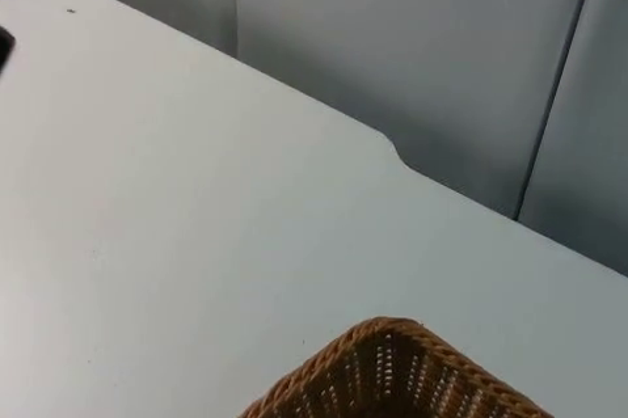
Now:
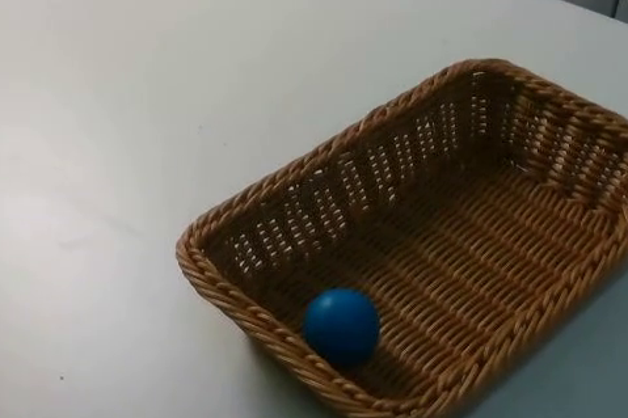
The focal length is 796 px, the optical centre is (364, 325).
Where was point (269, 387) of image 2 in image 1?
out of view
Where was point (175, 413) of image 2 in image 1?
out of view
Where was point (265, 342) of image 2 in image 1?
out of view
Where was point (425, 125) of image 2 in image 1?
[329, 388]
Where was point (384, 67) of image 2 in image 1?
[291, 281]
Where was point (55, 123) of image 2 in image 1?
out of view
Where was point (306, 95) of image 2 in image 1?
[207, 317]
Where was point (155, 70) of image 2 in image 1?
[44, 281]
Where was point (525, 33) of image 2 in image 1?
[433, 240]
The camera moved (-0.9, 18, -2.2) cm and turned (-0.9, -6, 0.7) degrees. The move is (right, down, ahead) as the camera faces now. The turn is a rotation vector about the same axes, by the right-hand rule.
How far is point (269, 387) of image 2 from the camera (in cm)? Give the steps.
Same point in image 1: out of view, so can't triangulate
Estimated depth ≈ 47.9 cm
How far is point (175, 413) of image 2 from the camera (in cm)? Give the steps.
Same point in image 1: out of view, so can't triangulate
Estimated depth ≈ 46.6 cm
